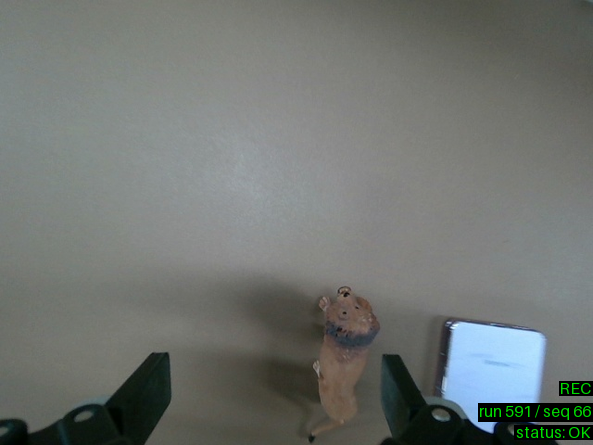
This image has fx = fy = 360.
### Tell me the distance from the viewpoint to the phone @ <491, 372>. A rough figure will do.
27 cm

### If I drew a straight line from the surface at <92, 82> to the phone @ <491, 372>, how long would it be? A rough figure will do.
38 cm

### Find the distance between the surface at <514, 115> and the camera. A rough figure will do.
29 cm

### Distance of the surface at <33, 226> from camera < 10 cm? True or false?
false

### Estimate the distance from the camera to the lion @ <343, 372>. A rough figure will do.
24 cm

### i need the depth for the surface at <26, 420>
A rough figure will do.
27 cm

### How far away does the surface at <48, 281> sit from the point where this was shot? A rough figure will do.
27 cm

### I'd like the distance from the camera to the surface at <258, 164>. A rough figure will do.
28 cm

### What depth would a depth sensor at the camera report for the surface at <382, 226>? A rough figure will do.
28 cm

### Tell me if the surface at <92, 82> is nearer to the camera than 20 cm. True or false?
false

